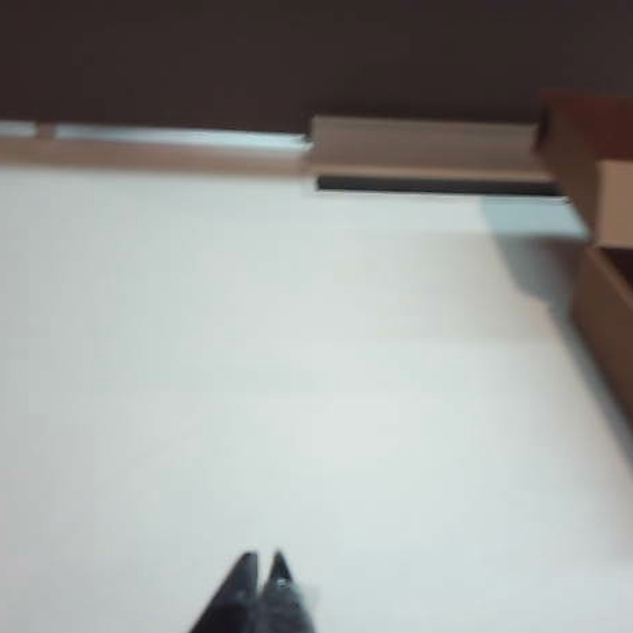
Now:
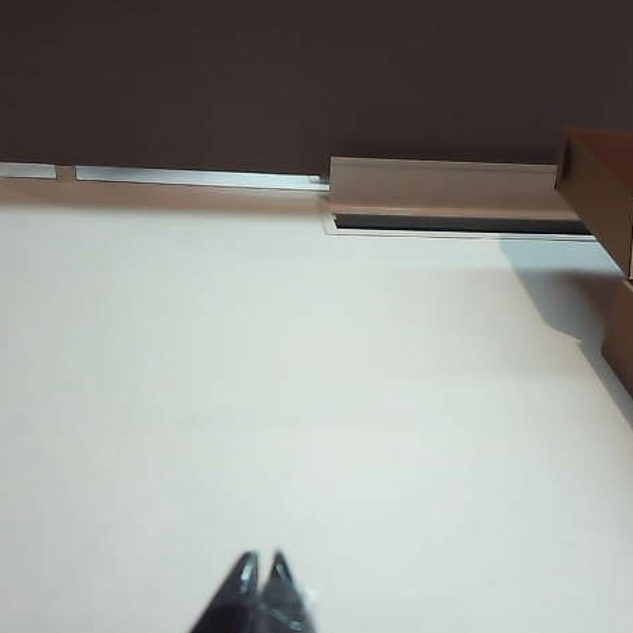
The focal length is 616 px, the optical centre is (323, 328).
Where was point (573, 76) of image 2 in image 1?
[558, 34]
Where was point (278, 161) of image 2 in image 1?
[260, 120]
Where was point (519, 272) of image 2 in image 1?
[496, 236]
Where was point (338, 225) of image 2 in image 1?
[320, 186]
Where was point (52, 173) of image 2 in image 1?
[31, 131]
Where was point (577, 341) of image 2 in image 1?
[548, 306]
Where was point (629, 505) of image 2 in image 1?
[582, 465]
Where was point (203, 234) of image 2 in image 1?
[184, 197]
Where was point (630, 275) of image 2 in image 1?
[599, 242]
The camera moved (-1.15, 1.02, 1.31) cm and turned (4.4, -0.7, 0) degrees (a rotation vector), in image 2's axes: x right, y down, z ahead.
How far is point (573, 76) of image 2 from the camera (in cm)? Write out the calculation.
Match in image 1: (558, 34)
Lens distortion: small
With the camera's turn undone = (558, 34) rotated by (-4.4, 0.7, 0) degrees = (559, 89)
Disparity in x = 559 - 573 = -14 px
Pixels from centre = 559 - 323 = 236 px
Depth = (focal length * move right - pixels from centre * move ahead) / disparity = (616 * (-1.15) - 236 * 1.31) / (-14) = (-708.4 - 309.16) / (-14) = -1017.56 / (-14) = 72.7 cm
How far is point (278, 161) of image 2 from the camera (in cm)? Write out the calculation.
Match in image 1: (260, 120)
Lens distortion: small
With the camera's turn undone = (260, 120) rotated by (-4.4, 0.7, 0) degrees = (269, 172)
Disparity in y = 172 - 161 = 11 px
Pixels from centre = 172 - 328 = -156 px
Depth = (focal length * move down - pixels from centre * move ahead) / disparity = (616 * 1.02 - (-156) * 1.31) / 11 = (628.32 - (-204.36)) / 11 = 832.68 / 11 = 75.7 cm
